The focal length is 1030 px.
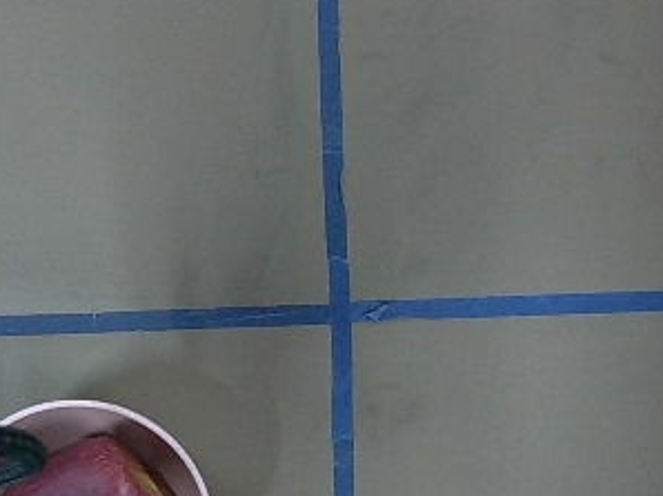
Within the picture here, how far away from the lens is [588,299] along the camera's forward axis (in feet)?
1.637

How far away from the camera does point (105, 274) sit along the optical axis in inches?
19.47

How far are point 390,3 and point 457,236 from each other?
114mm

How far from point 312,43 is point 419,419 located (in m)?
0.186

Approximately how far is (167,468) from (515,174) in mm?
214

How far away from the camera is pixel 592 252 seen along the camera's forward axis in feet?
1.638

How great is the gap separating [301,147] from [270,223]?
0.039 meters

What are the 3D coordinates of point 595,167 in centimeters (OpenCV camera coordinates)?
(12.4, -3.7, 49.9)

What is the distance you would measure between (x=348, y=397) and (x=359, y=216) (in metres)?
0.087

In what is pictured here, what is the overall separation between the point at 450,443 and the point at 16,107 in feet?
0.861

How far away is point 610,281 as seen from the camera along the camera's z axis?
49.9 centimetres

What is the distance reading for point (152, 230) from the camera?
49.5 centimetres

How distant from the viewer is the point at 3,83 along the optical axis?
0.493 m

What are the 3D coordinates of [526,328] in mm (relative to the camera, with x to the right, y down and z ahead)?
(93, 39, 498)

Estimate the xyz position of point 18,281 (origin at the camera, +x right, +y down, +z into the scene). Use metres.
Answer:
(-0.151, 0.016, 0.493)

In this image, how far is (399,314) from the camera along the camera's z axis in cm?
49.7

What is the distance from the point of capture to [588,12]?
0.499 metres

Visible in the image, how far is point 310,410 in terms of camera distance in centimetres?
49.7
